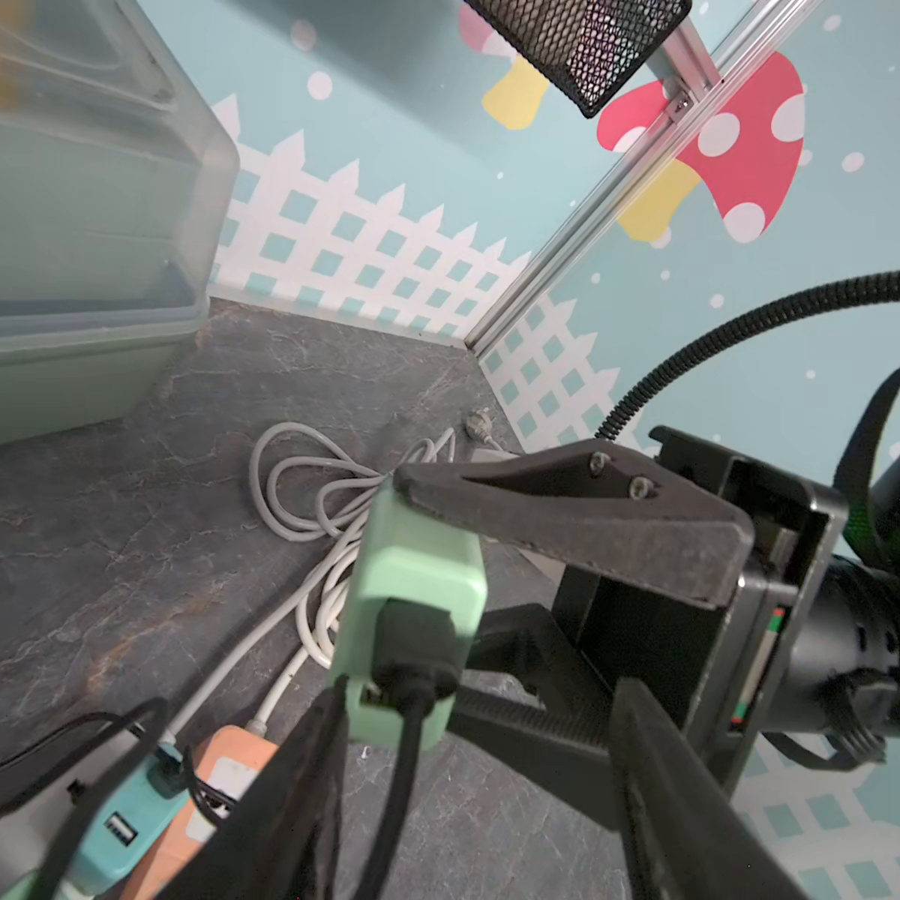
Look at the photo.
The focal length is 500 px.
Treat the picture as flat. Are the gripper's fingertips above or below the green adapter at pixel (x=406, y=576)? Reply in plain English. The gripper's fingertips appear below the green adapter at pixel (x=406, y=576) in the picture.
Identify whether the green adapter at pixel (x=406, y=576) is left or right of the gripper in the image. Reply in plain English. The green adapter at pixel (x=406, y=576) is positioned to the gripper's left.
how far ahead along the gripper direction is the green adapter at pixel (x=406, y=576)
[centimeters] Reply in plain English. The approach depth from the fingertips to the green adapter at pixel (x=406, y=576) is about 1.6 cm.
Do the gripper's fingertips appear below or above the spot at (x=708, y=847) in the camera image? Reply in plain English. In the camera image, the gripper's fingertips are above the spot at (x=708, y=847).
